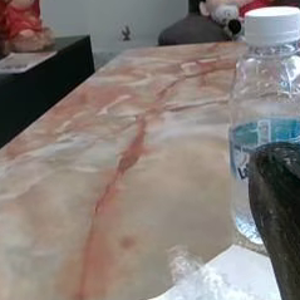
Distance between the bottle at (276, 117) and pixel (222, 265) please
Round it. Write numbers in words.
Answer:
eight centimetres
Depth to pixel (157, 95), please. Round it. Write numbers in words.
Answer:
sixty-three centimetres
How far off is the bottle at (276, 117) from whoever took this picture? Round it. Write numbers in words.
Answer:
twenty-eight centimetres
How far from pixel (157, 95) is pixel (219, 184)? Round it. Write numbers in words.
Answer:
twenty-six centimetres
